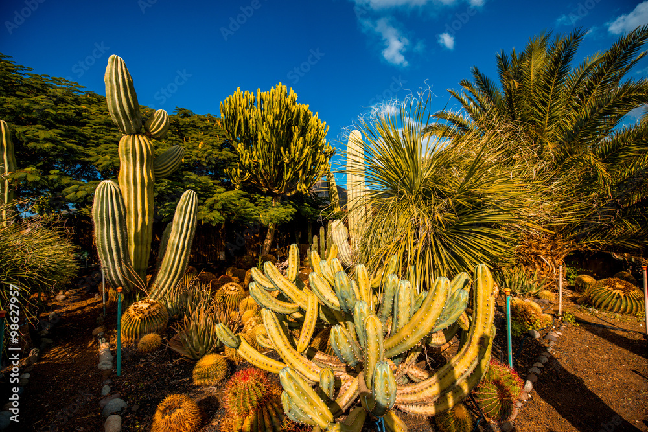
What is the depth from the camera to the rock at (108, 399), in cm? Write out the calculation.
Opposite edges: (99, 406), (119, 393)
Physical size across the line of sight: about 24.0 cm
Size in pixels = sqrt((119 - 99)^2 + (406 - 393)^2) = 24 px
Focal length: about 270 px
Depth = focal length * physical size / size in pixels = 270 * 24.0 / 24 = 270.0 cm
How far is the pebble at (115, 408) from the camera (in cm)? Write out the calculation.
Opposite edges: (102, 414), (127, 403)
Physical size across the line of sight: about 27.0 cm
Size in pixels = sqrt((127 - 102)^2 + (414 - 403)^2) = 27 px
Depth = focal length * physical size / size in pixels = 270 * 27.0 / 27 = 270.0 cm
